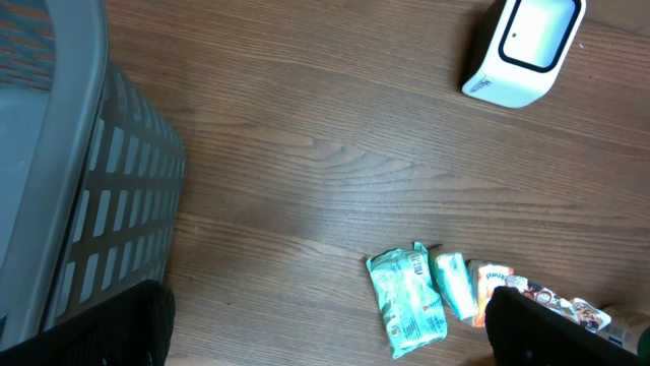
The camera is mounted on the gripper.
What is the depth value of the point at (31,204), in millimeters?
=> 120 millimeters or so.
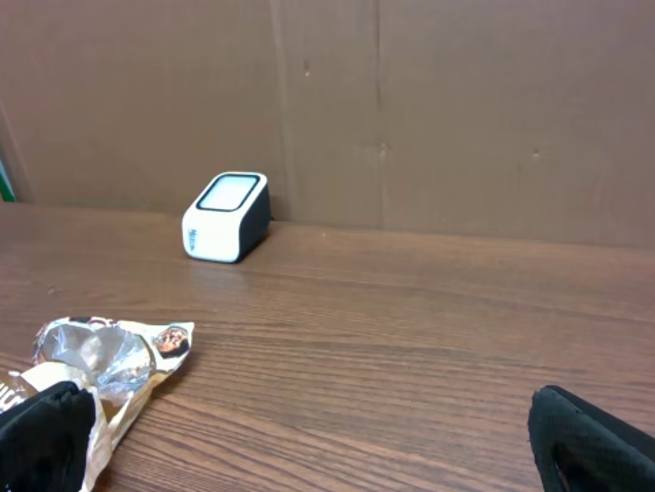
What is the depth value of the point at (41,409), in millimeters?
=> 78 millimeters or so.
